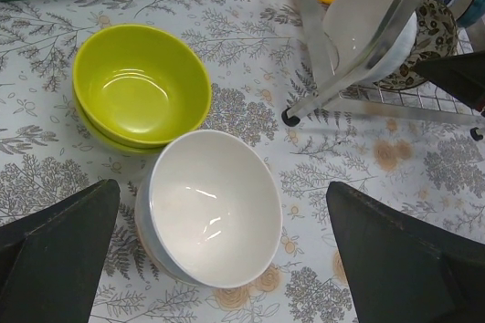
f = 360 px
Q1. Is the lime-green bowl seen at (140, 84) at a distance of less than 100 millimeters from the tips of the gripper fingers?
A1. Nope

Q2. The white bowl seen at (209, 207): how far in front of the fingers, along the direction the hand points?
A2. Approx. 75 millimeters

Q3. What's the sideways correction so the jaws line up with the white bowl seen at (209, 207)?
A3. Left 13 millimeters

